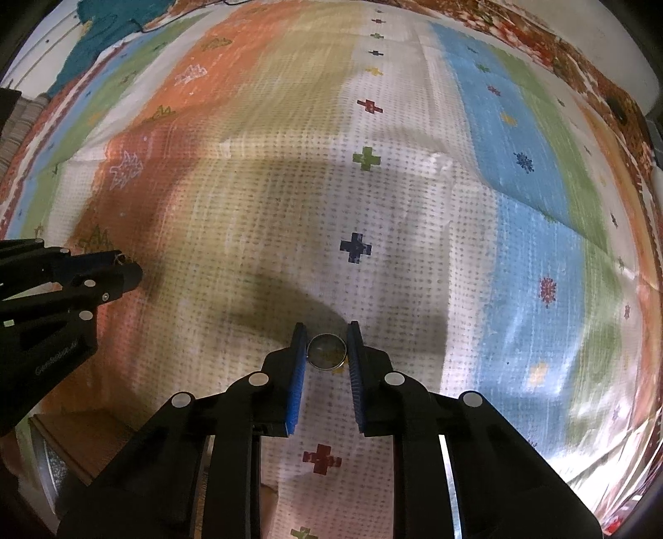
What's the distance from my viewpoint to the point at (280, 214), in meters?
0.138 m
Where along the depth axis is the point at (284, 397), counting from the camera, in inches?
2.9 in
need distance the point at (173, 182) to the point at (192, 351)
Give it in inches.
4.4 in
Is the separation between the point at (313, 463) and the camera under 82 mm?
no
